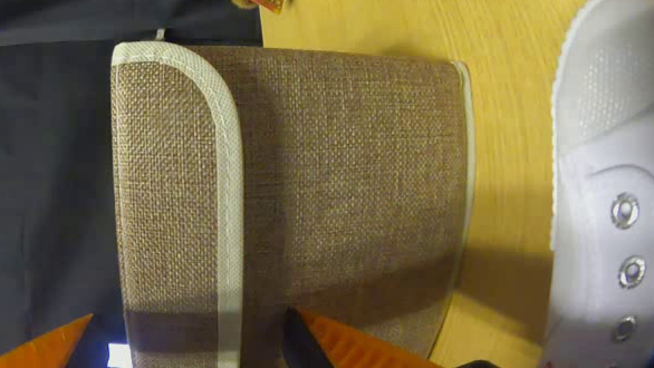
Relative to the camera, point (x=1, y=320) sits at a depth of 75.9 centimetres.
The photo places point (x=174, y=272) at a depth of 12.7 centimetres.
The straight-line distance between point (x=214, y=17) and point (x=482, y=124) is 98.1 centimetres.
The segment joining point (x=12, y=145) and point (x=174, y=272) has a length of 114.9 centimetres.
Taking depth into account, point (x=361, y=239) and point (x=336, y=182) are 3.3 centimetres apart.
